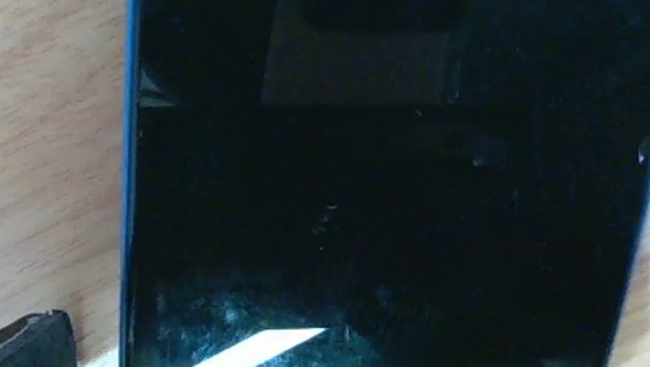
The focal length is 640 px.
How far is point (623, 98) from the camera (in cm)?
9.1
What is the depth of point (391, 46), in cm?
8.7
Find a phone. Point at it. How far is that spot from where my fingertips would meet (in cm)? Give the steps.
Where the fingertips would meet: pixel (367, 350), depth ~ 9.5 cm
Phone: pixel (402, 86), depth ~ 8.9 cm
Forward = object depth - fingertip depth = 8.9 - 9.5 = -0.6 cm
Right of the fingertips ~ 0.5 cm
Down from the fingertips ~ -3.9 cm
Straight-line distance = sqrt(forward**2 + right**2 + down**2) = sqrt((-0.6)**2 + 0.5**2 + (-3.9)**2) = 4.0 cm
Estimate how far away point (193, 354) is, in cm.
9.6
